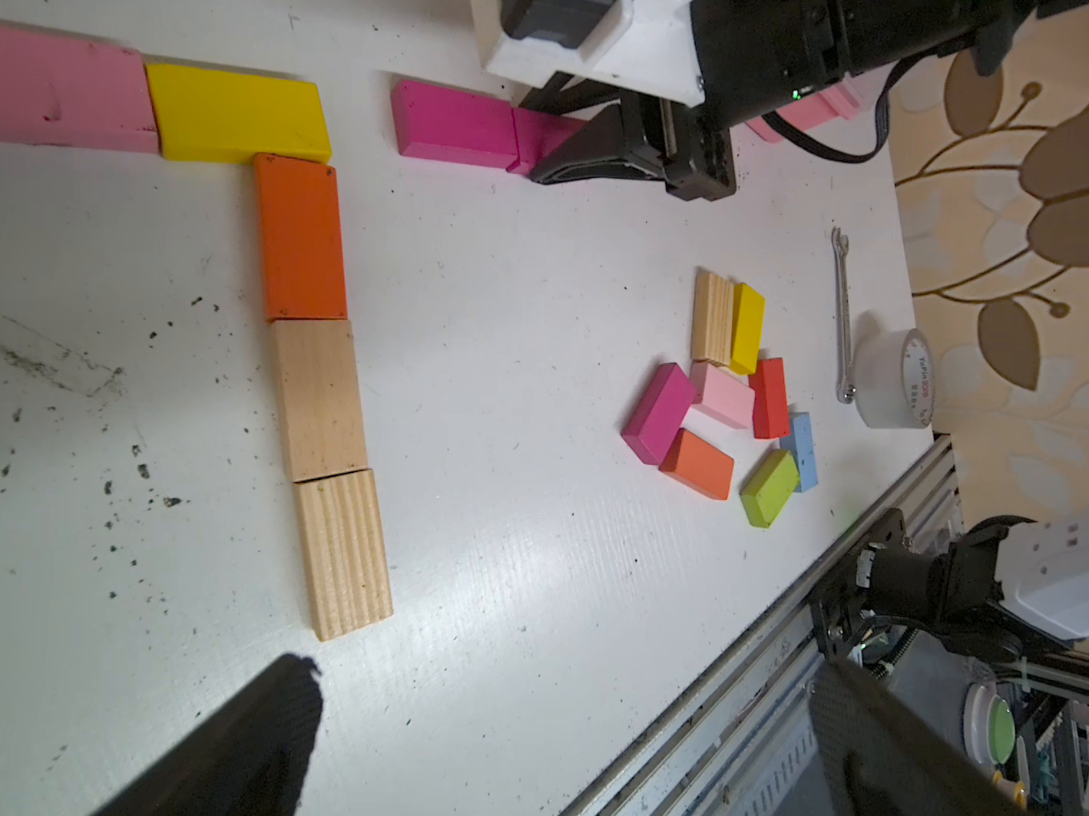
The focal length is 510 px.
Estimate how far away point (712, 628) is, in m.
0.365
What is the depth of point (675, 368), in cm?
33.6
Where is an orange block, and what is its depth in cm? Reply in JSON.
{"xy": [300, 241], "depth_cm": 20.5}
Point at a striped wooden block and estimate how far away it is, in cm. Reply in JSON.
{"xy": [345, 556], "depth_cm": 20.9}
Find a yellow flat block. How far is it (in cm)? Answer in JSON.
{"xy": [236, 116], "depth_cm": 19.5}
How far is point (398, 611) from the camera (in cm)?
23.4
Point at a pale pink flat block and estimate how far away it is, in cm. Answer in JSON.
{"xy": [14, 80], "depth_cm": 15.9}
